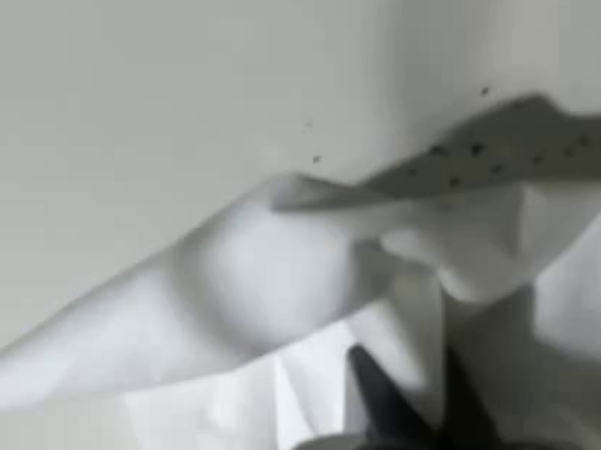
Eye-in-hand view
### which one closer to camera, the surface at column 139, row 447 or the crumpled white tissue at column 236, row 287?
the crumpled white tissue at column 236, row 287

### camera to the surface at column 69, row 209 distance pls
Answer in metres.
0.190 metres

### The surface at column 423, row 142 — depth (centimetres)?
18.0 centimetres

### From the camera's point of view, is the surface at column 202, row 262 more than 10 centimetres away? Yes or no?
yes

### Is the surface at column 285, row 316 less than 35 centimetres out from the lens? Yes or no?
yes

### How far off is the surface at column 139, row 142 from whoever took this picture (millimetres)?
189 millimetres

